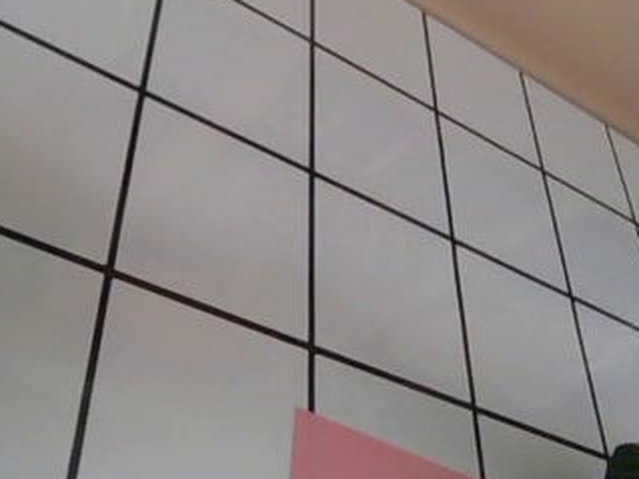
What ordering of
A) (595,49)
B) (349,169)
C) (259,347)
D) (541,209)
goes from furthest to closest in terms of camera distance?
(595,49) → (541,209) → (349,169) → (259,347)

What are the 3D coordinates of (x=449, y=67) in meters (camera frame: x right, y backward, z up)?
(0.089, -0.559, 0.120)

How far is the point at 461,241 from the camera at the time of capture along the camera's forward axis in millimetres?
469

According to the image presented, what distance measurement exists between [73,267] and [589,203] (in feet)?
1.345

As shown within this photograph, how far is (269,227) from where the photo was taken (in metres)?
0.375

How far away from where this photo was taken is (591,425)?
0.464m

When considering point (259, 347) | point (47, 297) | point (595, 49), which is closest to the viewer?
point (47, 297)

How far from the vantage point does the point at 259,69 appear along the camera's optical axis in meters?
0.426

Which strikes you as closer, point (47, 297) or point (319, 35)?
point (47, 297)

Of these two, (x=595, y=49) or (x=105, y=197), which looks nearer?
(x=105, y=197)

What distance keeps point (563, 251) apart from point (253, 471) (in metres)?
0.302

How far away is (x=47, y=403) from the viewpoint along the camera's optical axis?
0.266 m

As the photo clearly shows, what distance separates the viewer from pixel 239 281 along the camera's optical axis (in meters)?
0.348

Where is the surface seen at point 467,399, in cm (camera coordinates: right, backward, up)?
(7.1, -40.7, -7.8)

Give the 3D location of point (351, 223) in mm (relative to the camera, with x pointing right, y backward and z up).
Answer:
(16, -415, 9)

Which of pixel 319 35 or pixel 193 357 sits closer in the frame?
pixel 193 357

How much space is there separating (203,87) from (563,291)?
262 mm

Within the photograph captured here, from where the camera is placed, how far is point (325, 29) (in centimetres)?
48.6

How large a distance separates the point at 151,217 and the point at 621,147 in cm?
46.9

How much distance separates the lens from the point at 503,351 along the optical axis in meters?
0.444

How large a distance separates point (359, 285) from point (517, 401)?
0.109 metres

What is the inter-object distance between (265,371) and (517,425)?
155 millimetres

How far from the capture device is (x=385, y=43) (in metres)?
0.522
